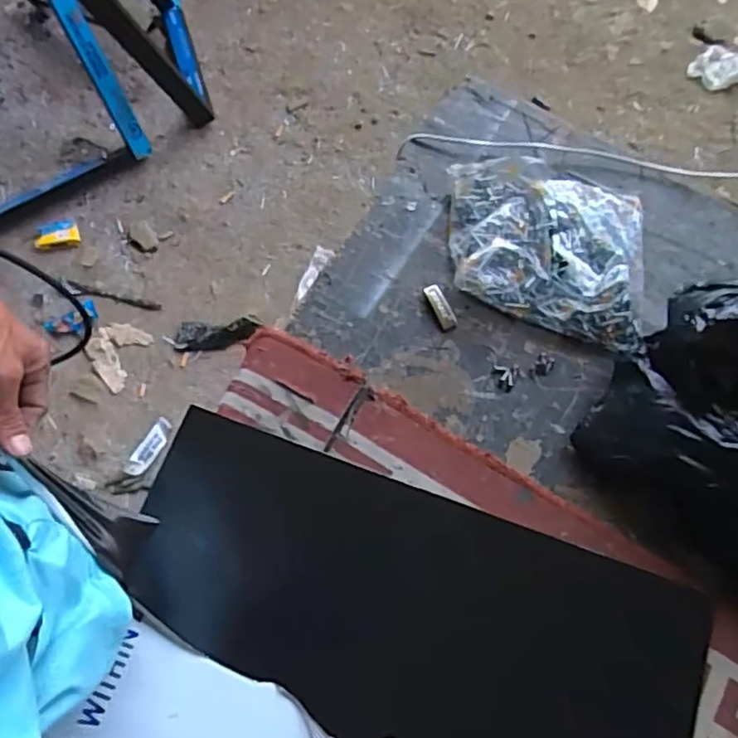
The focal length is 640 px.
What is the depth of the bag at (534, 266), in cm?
60.0
